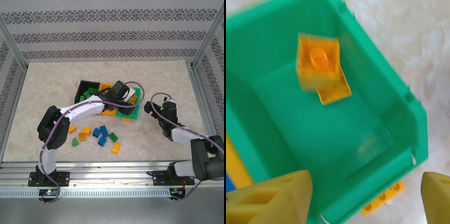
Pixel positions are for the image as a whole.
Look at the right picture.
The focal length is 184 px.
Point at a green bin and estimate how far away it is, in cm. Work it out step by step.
Pixel: (405, 116)
Opposite edges: (239, 14), (377, 195)
Size in the image = sqrt((377 - 239)^2 + (195 - 14)^2) = 228 px
Actual size ≈ 18.7 cm
Depth = focal length * actual size / size in the image = 184 * 18.7 / 228 = 15.1 cm
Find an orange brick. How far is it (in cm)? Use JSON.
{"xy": [318, 63], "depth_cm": 16.7}
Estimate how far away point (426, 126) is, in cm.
14.4
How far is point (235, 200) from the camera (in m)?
0.063
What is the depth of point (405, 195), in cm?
19.5
